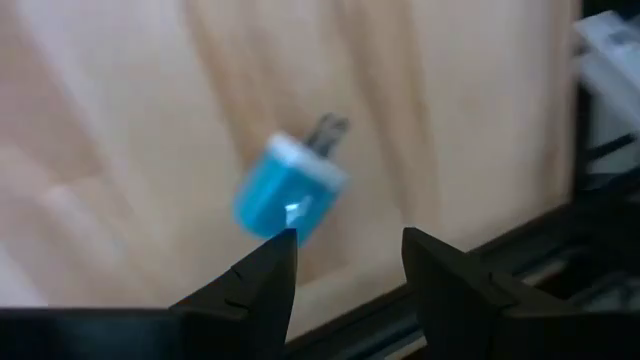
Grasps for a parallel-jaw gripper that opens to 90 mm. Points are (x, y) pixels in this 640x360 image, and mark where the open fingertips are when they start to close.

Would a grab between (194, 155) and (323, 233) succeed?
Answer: Yes

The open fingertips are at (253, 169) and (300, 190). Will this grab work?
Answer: No

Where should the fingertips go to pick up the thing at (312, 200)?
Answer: [[198, 148], [340, 211]]

